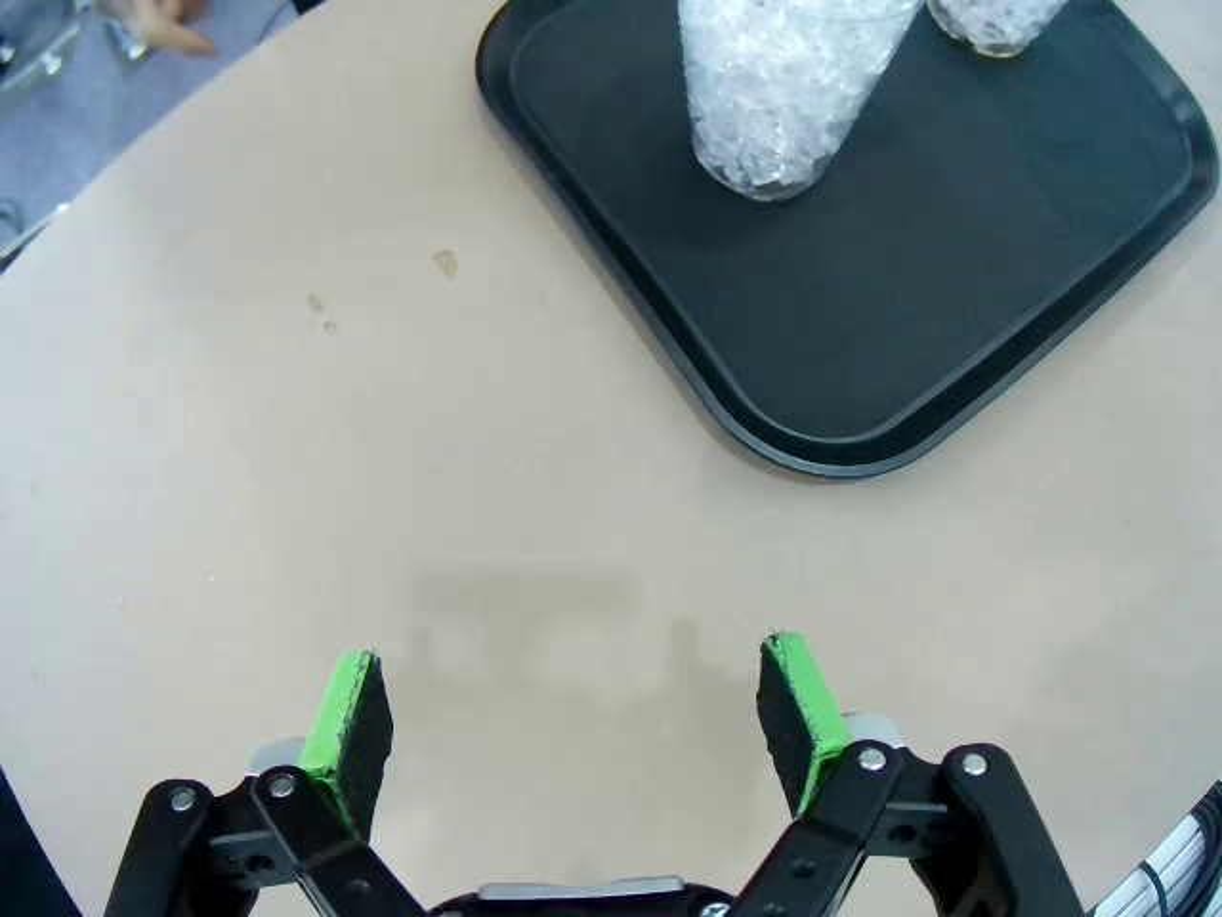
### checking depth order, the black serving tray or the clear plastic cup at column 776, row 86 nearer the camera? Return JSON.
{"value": "clear plastic cup"}

